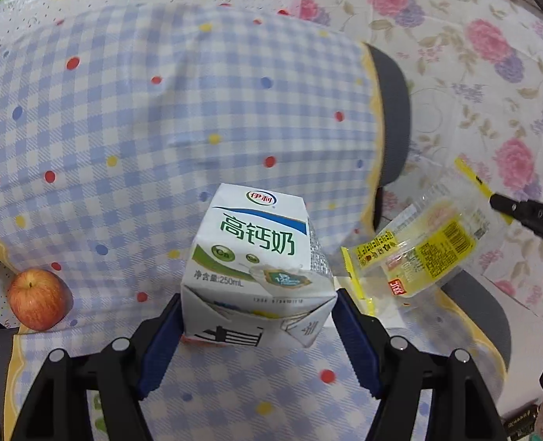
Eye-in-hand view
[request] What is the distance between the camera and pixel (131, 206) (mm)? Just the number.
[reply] 214
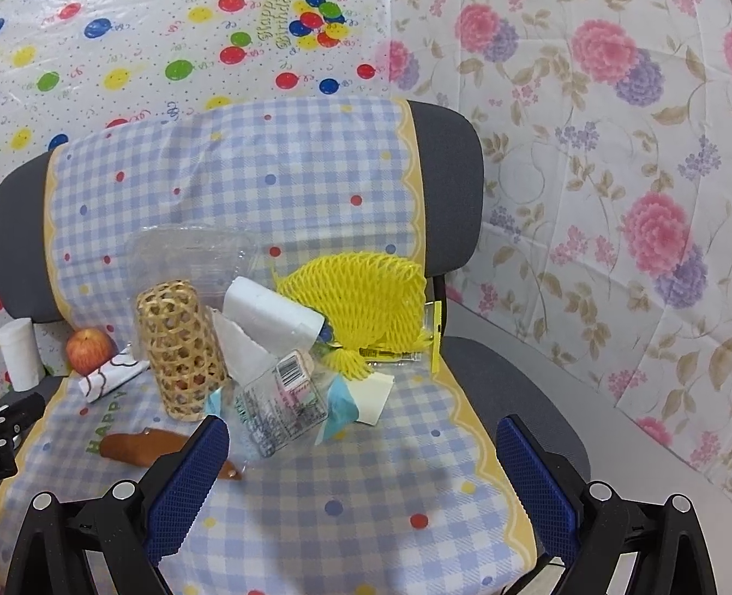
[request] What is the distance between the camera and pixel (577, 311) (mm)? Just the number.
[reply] 460
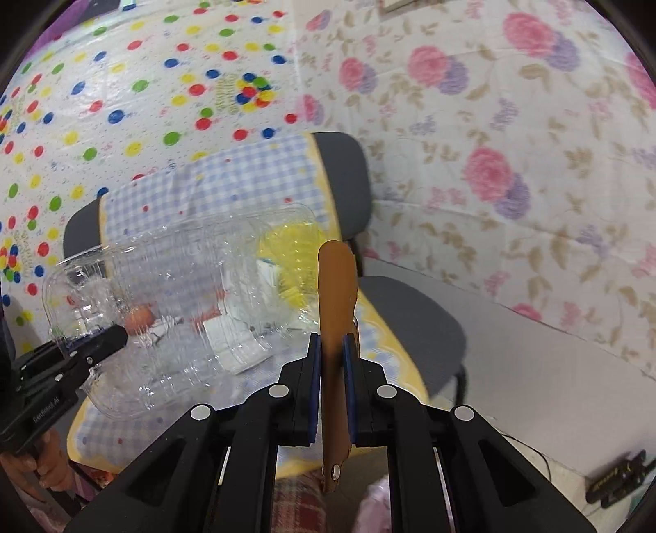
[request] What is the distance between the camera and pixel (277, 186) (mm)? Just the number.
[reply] 520
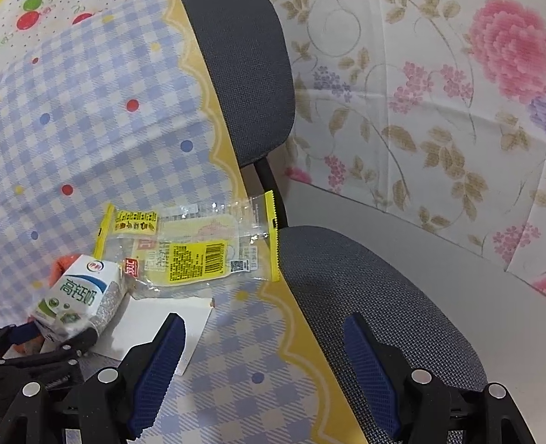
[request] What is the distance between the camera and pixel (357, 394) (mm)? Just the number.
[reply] 163
